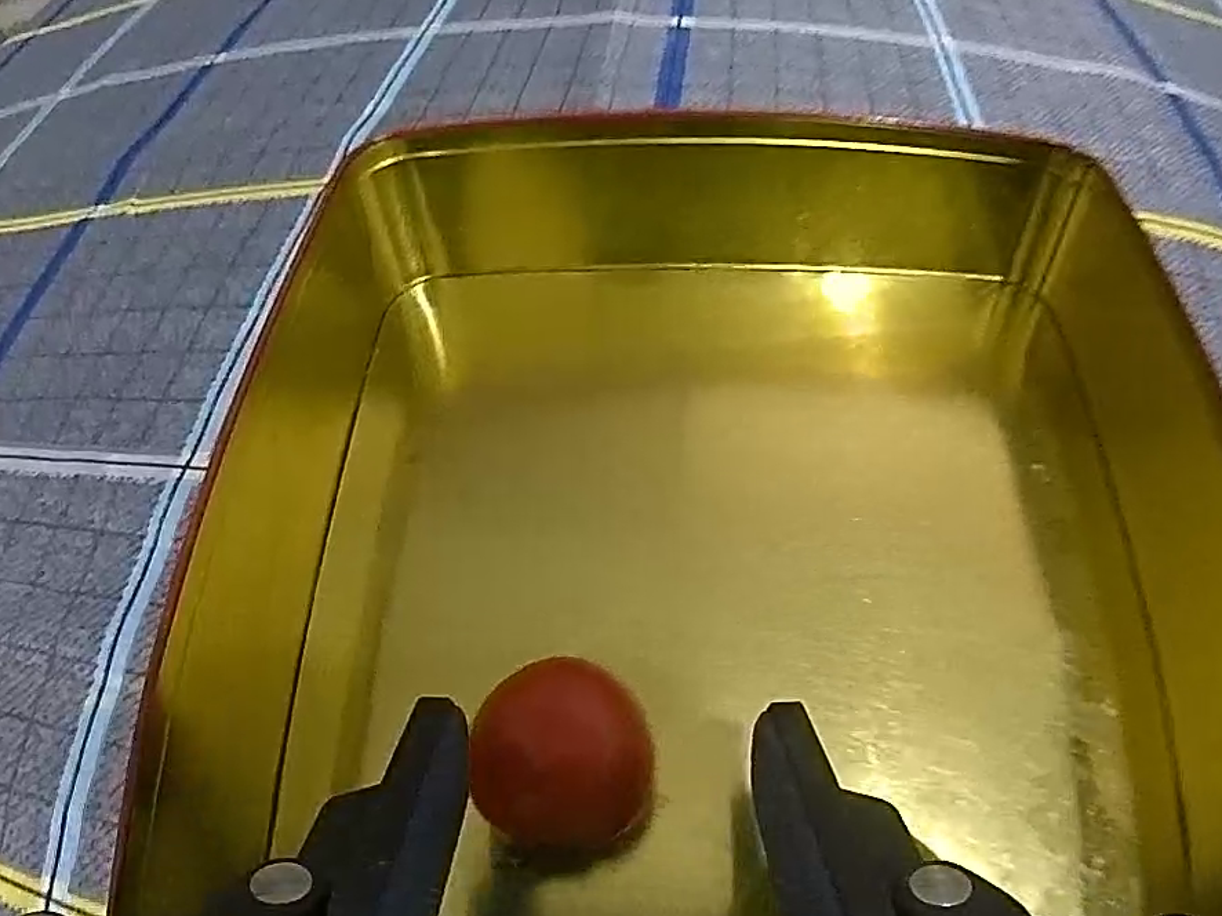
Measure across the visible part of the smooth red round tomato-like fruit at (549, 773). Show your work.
Real size ≈ 3.0 cm
Edge pixels: (484, 817), (643, 712)
Size in the image = √((643 - 484)² + (817 - 712)²) = 191 px
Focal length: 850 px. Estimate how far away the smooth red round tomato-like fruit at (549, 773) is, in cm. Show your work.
Depth = focal length × real size / size in the image = 850 × 3.0 / 191 = 13.4 cm
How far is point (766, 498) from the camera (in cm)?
17.5
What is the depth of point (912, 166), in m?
0.17
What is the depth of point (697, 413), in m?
0.19
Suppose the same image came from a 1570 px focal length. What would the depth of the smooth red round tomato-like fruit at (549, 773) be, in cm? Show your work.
Depth = focal length × real size / size in the image = 1570 × 3.0 / 191 = 24.7 cm
